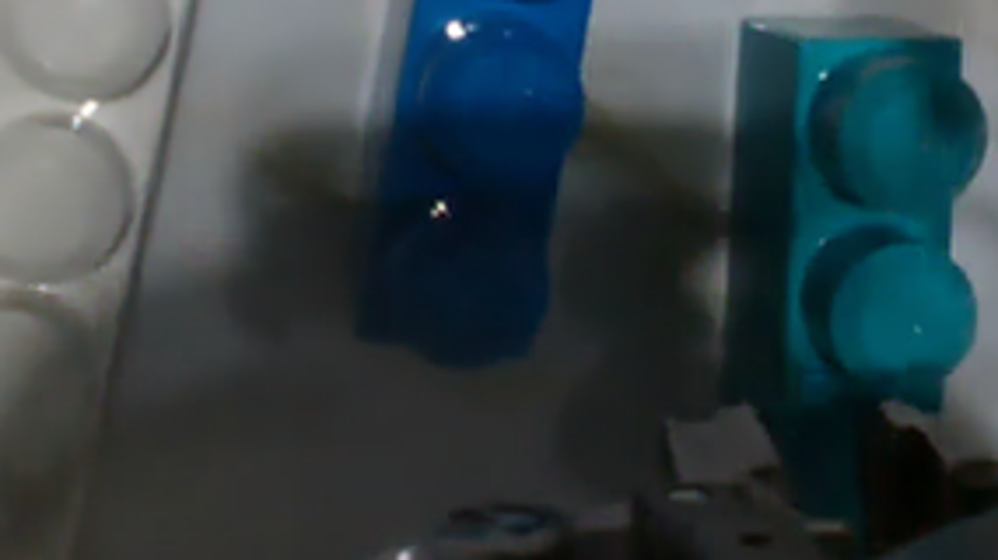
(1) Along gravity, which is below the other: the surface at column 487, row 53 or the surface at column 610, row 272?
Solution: The surface at column 610, row 272.
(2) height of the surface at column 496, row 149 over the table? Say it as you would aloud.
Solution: Five centimetres.
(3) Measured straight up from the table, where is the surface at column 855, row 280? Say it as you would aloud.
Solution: Five centimetres.
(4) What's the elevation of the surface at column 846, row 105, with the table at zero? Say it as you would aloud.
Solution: Five centimetres.
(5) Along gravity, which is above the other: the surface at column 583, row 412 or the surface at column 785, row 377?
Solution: The surface at column 785, row 377.
